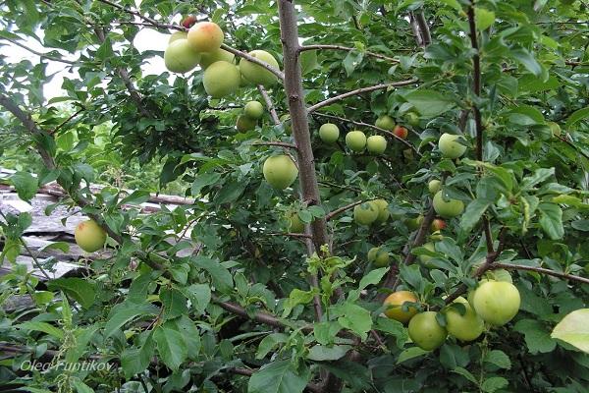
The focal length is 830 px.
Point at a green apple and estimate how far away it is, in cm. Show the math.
Position in the image: (497, 302)
Endpoints: (472, 298), (518, 306)
Size in pixels = √((518 − 472)² + (306 − 298)²) = 47 px
Actual size ≈ 4.2 cm
Depth = focal length × actual size / size in pixels = 830 × 4.2 / 47 = 74.2 cm
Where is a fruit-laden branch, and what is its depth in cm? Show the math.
Position in the image: (371, 127)
Endpoints: (315, 112), (421, 154)
Size in pixels = √((421 − 315)² + (154 − 112)²) = 114 px
Actual size ≈ 15.1 cm
Depth = focal length × actual size / size in pixels = 830 × 15.1 / 114 = 109.9 cm
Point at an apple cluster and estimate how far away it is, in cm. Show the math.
Position in the image: (455, 313)
Endpoints: (387, 316), (520, 302)
Size in pixels = √((520 − 387)² + (316 − 302)²) = 134 px
Actual size ≈ 12.9 cm
Depth = focal length × actual size / size in pixels = 830 × 12.9 / 134 = 79.9 cm
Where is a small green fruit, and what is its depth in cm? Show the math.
Position in the image: (221, 80)
Endpoints: (204, 87), (239, 71)
Size in pixels = √((239 − 204)² + (87 − 71)²) = 38 px
Actual size ≈ 4.0 cm
Depth = focal length × actual size / size in pixels = 830 × 4.0 / 38 = 87.4 cm
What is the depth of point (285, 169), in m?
0.881
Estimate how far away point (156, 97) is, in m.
1.127
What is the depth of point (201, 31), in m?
0.854
